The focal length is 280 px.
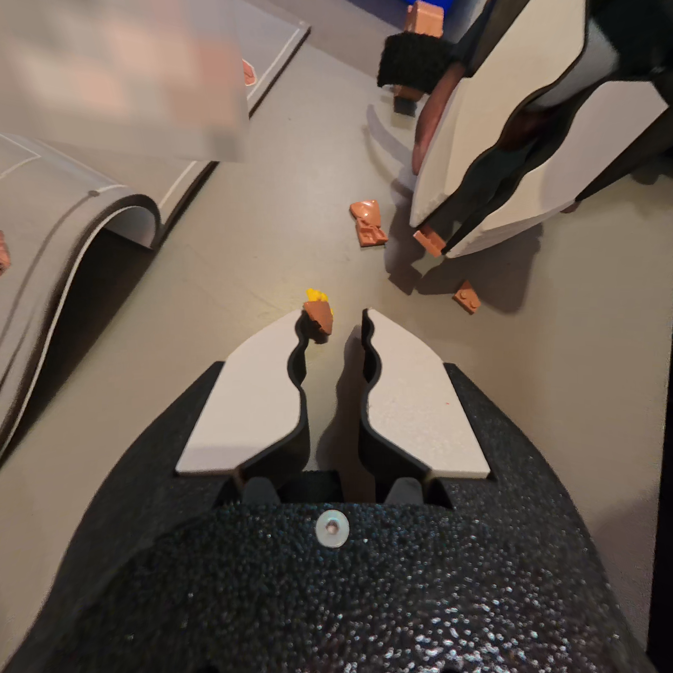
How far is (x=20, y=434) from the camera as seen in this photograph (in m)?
0.115

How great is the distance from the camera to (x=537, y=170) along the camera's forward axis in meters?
0.117

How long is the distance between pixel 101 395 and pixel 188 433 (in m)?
0.085

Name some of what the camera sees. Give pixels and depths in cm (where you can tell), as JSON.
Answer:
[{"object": "grey table", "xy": [255, 255], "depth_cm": 15.3}, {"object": "yellow studded plate", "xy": [315, 294]}]

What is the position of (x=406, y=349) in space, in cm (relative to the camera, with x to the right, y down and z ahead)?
(2.5, 0.5, 9.9)

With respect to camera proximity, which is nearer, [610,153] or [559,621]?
[559,621]

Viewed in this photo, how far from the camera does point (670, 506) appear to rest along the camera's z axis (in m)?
0.169

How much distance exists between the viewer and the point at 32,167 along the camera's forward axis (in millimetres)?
102

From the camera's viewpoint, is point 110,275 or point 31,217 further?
point 110,275

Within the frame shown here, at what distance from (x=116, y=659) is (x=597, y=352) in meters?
0.248

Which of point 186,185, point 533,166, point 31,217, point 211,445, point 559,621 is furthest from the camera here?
point 186,185

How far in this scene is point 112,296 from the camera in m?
0.134

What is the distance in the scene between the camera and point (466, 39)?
120 mm

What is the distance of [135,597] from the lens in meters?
0.041

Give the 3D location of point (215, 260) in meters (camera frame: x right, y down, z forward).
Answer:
(-0.063, -0.040, 0.148)

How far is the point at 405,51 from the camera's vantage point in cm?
15.0

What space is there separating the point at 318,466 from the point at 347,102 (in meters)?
0.227

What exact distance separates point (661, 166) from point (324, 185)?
30.2cm
